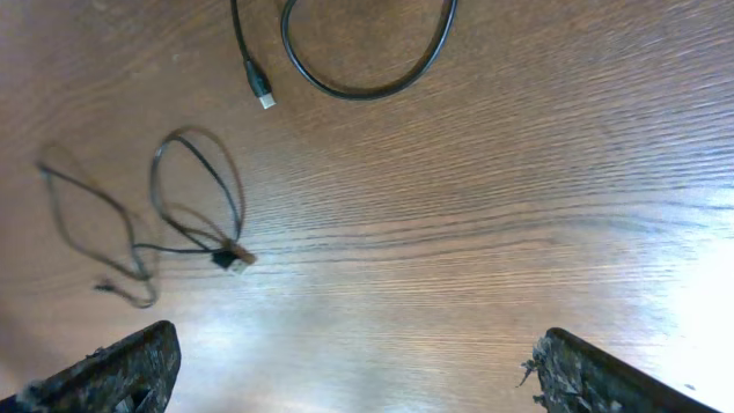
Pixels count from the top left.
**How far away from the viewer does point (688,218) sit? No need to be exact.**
about 176 mm

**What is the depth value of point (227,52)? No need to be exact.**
about 230 mm

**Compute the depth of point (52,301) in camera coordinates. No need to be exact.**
about 534 mm

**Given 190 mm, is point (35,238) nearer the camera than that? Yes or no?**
no

